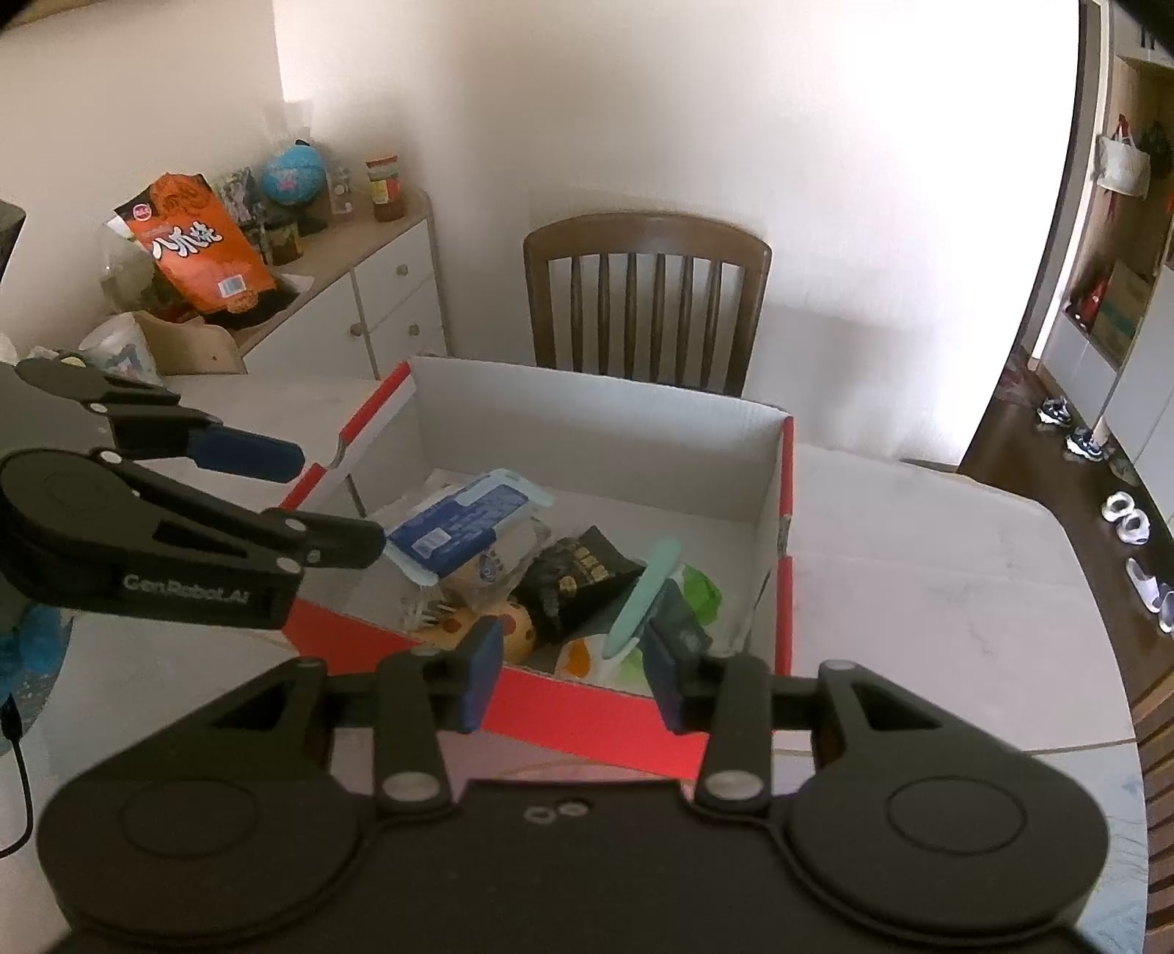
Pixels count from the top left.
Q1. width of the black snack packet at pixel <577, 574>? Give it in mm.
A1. Best guess: 63 mm.

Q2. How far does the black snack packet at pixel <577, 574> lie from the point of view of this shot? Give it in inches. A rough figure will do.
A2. Looks like 12 in.

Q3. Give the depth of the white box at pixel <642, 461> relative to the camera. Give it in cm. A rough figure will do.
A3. I'd say 39 cm.

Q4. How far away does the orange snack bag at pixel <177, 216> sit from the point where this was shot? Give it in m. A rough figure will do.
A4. I'd say 0.46 m.

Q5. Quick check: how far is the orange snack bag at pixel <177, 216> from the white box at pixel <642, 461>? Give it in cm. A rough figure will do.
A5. It's about 62 cm.

